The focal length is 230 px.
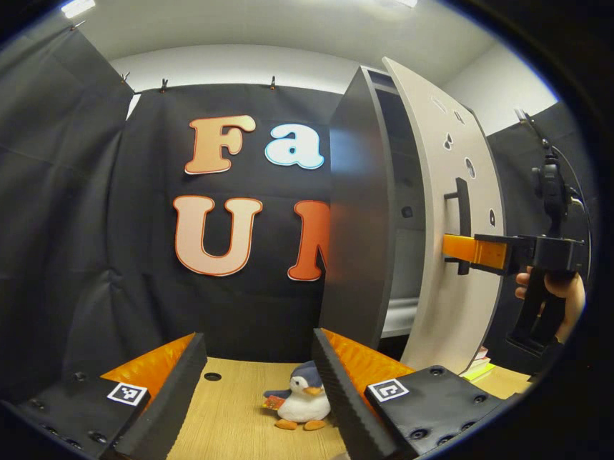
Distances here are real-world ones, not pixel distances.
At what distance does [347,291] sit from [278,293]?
0.340 metres

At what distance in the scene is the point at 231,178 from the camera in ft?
2.564

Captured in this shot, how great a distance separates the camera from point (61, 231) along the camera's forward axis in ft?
1.238

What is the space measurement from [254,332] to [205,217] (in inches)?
19.99

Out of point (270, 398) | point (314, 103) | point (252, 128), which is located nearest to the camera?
point (270, 398)

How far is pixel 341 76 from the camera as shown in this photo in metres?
0.990

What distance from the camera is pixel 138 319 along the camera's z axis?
2.093 feet

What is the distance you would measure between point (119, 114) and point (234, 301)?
3.318ft

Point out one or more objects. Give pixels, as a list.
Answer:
- plush penguin (303, 403)
- wooden table (234, 435)
- cabinet door (456, 213)

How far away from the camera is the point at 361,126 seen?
45.8cm

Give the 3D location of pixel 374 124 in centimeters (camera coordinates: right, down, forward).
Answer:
(14.5, -23.2, 39.8)

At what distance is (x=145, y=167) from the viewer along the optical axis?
27.17 inches

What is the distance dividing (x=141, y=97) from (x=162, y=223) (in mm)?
743

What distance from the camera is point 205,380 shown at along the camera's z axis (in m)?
0.517

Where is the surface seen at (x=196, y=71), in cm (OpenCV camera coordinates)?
(-49.7, -93.7, 79.7)

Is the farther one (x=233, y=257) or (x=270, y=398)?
(x=233, y=257)

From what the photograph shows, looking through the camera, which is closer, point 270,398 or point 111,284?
point 270,398

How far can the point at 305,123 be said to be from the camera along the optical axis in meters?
0.880
